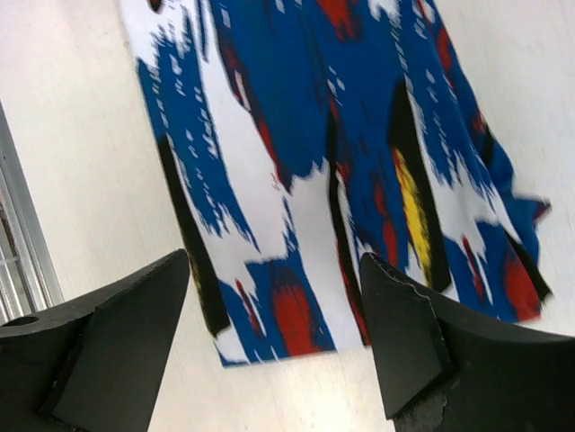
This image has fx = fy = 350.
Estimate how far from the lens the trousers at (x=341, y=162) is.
26.0 centimetres.
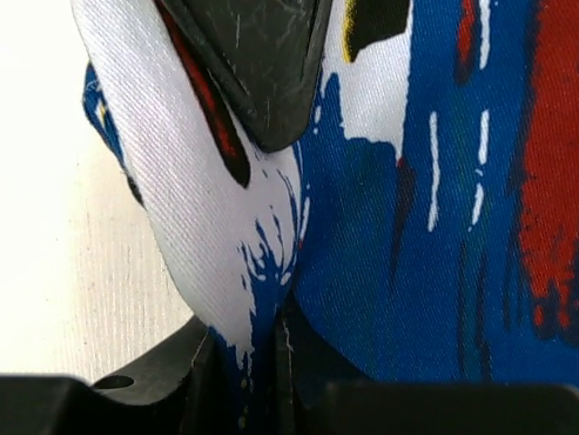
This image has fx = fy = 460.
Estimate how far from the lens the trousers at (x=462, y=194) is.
13.6 centimetres.
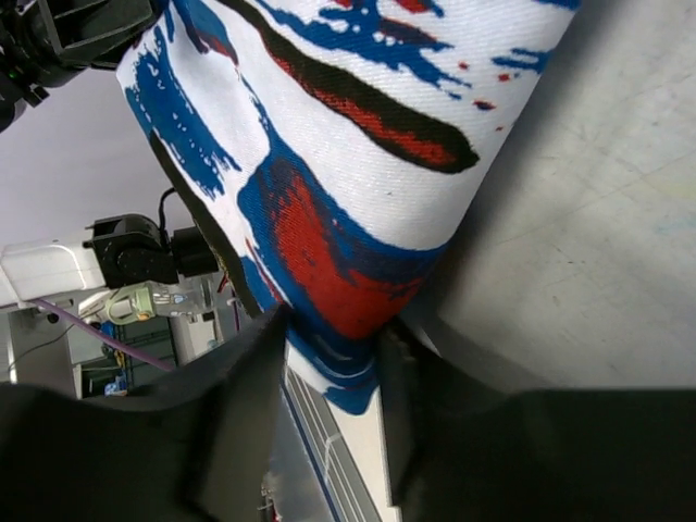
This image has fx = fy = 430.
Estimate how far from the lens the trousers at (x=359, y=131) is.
9.0 centimetres.
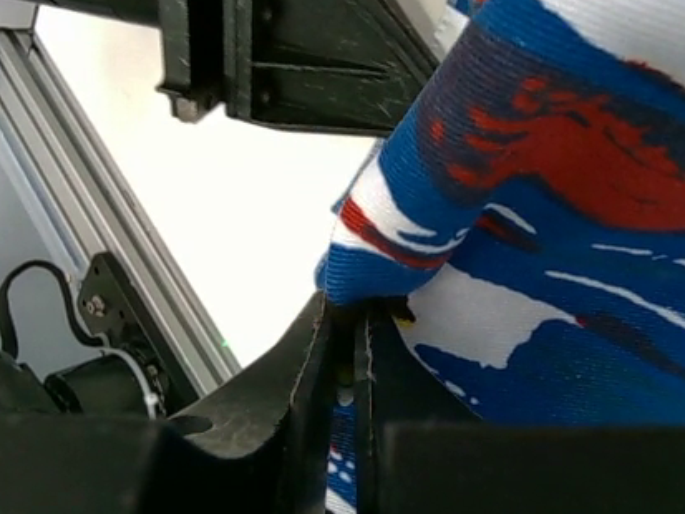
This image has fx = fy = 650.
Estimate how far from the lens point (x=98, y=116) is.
44.4 centimetres.
